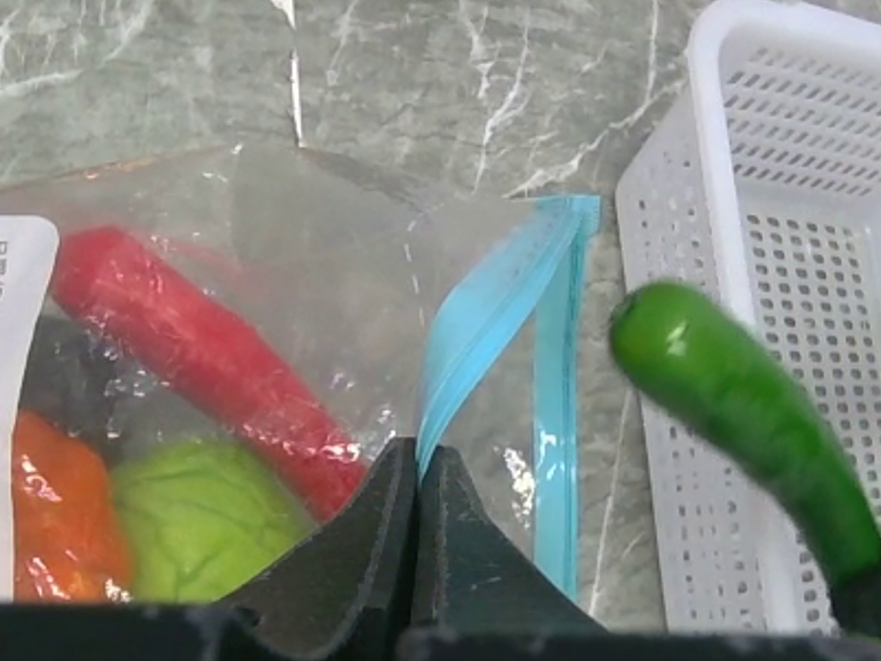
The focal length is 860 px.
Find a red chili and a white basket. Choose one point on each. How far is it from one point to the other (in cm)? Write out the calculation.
Red chili: at (110, 284), depth ≈ 25.4 cm
White basket: at (868, 189), depth ≈ 49.0 cm
Offset across the image ≈ 34.5 cm
Depth offset = 49.0 - 25.4 = 23.6 cm
Straight-line distance = sqrt(offset across the image^2 + depth offset^2) = sqrt(34.5^2 + 23.6^2) = 41.8 cm
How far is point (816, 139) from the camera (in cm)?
43.5
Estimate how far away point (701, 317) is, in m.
0.212
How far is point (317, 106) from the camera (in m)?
0.360
